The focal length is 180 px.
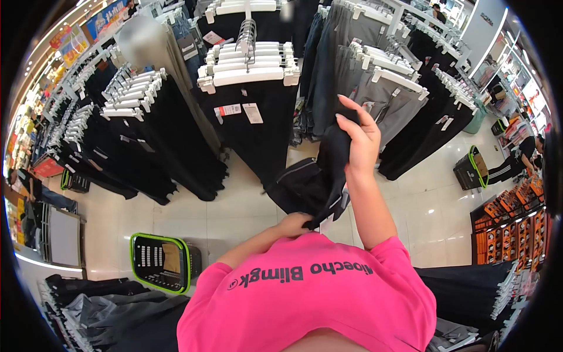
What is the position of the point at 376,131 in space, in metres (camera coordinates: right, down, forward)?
(0.145, -0.065, 0.249)

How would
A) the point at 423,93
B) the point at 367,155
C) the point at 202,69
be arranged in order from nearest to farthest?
the point at 367,155 < the point at 202,69 < the point at 423,93

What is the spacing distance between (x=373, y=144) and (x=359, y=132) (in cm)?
3.0

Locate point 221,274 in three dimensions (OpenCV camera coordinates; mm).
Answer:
(-122, 202, 306)

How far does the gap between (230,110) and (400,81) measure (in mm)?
621

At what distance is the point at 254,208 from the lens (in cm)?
152.8

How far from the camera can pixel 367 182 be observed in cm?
26.8

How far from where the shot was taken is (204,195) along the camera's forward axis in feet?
4.334

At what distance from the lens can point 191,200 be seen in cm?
147.6

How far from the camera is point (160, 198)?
146.9 cm

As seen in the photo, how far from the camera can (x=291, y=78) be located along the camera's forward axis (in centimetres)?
47.7

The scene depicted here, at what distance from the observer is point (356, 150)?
248 mm

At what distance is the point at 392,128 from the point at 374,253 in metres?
0.686

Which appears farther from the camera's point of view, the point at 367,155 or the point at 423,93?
the point at 423,93

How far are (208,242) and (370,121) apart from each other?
155.4 cm

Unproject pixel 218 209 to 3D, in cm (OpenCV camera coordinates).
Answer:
(-55.3, 31.5, 146.0)

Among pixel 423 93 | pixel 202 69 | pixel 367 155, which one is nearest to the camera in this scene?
pixel 367 155

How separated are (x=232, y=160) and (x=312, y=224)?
1.303m

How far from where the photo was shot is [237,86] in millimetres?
494

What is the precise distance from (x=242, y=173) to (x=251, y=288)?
145.6 centimetres

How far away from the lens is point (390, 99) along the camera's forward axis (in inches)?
23.19

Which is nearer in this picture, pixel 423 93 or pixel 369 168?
pixel 369 168
